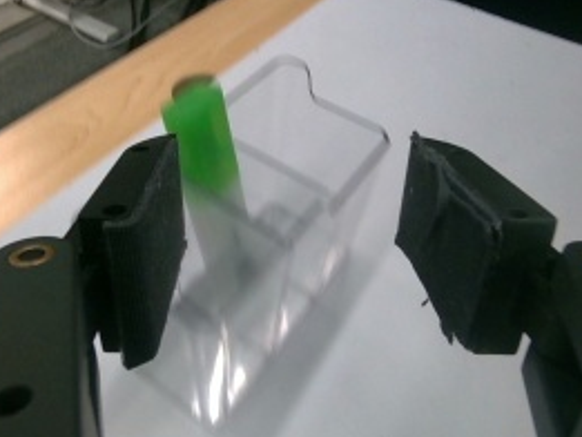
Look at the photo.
Looking at the spot at pixel (288, 255) and the spot at pixel (389, 183), what sits nearer the lens is the spot at pixel (288, 255).
Going straight from the spot at pixel (516, 43) to the spot at pixel (217, 400) covers 41.0 cm.
The estimated depth of the spot at pixel (217, 400) from the camera is 21.5 cm.
The z-distance from the camera to the spot at pixel (536, 246) is 8.4 cm.
The photo places the spot at pixel (117, 1) at a depth of 161.8 cm.
For the spot at pixel (516, 43) versus the spot at pixel (429, 397), the deeper object is the spot at pixel (516, 43).
